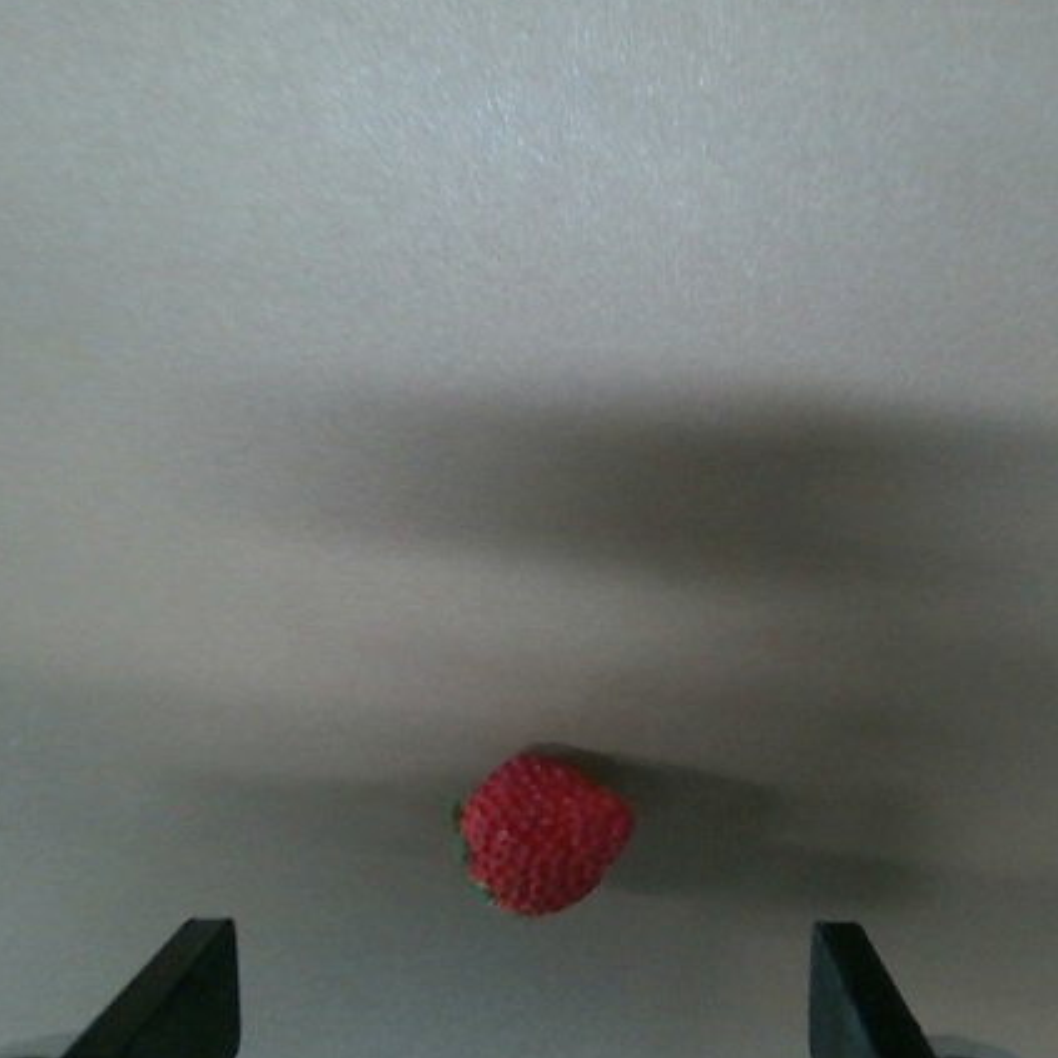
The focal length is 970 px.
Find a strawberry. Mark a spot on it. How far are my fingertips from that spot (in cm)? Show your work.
Where the fingertips would meet: at (527, 942), depth ≈ 16.4 cm
Strawberry: at (544, 829), depth ≈ 18.6 cm
Ahead = object depth - fingertip depth = 18.6 - 16.4 = 2.2 cm
Right of the fingertips ≈ 0.2 cm
Down from the fingertips ≈ -1.4 cm
Distance = sqrt(ahead^2 + right^2 + down^2) = sqrt(2.2^2 + 0.2^2 + (-1.4)^2) = 2.6 cm
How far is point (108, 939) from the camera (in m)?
0.225
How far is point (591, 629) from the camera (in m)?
0.197
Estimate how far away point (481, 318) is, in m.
0.181
